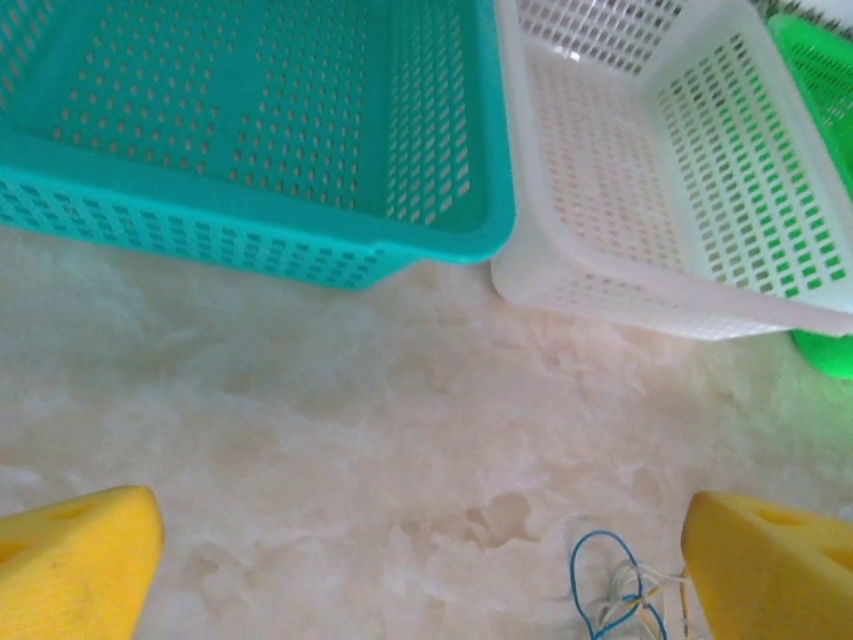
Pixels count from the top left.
The teal basket at [312, 140]: lateral and vertical shift needed to align the TCP? A rough figure will do. 7 cm to the left, 3 cm up
Left/right offset of the white basket at [685, 210] with respect to the end effector? A rough figure will do. 23 cm to the right
How far forward must the end effector still travel before its fingertips come level with the white basket at [685, 210]? A rough figure will do. around 37 cm
